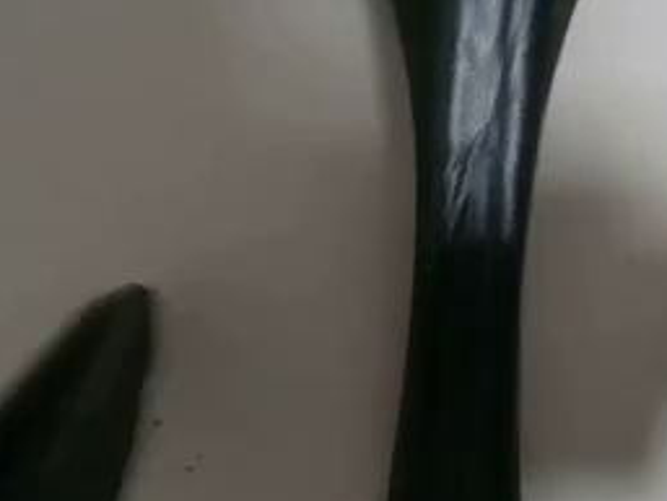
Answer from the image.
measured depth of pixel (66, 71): 14 cm
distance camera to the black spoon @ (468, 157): 12 cm
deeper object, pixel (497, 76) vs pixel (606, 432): pixel (606, 432)
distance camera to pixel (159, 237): 14 cm
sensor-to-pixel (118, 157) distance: 14 cm
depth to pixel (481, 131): 12 cm
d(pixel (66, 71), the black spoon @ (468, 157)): 6 cm
